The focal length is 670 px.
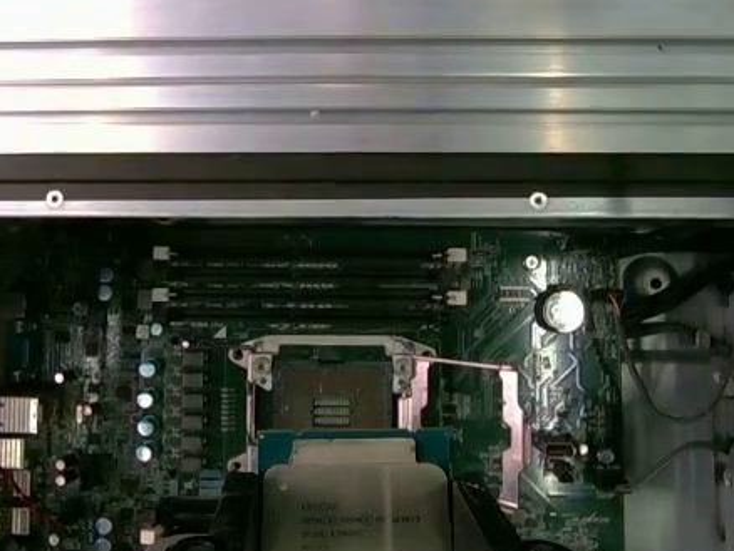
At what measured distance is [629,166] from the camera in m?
0.189

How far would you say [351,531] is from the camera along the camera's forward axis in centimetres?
15.3

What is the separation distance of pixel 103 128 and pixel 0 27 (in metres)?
0.085

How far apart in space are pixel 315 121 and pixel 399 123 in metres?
0.046

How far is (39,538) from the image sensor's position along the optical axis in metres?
0.317

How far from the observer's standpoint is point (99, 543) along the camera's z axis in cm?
31.9

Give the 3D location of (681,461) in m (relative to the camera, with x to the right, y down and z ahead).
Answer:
(0.159, 0.094, 0.357)

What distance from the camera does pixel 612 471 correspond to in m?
0.340

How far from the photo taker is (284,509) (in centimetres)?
15.3

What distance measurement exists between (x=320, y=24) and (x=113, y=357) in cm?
21.1

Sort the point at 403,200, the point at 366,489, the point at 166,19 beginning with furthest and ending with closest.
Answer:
the point at 166,19 → the point at 403,200 → the point at 366,489

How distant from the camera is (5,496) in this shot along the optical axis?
30.9 centimetres

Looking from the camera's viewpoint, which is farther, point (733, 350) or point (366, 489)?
point (733, 350)

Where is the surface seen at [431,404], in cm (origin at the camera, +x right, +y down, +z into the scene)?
(3.1, 6.3, 33.7)

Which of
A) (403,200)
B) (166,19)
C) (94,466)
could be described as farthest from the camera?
(166,19)

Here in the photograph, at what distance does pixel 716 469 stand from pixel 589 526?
0.247 ft

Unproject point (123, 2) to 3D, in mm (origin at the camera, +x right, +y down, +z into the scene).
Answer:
(-137, -154, 355)

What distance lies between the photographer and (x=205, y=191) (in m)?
0.184

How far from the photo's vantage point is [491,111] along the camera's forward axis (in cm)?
36.5

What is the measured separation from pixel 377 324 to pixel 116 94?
0.629ft

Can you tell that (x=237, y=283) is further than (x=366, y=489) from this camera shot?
Yes

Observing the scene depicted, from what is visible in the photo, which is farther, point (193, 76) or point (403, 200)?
point (193, 76)

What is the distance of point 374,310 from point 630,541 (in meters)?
0.176
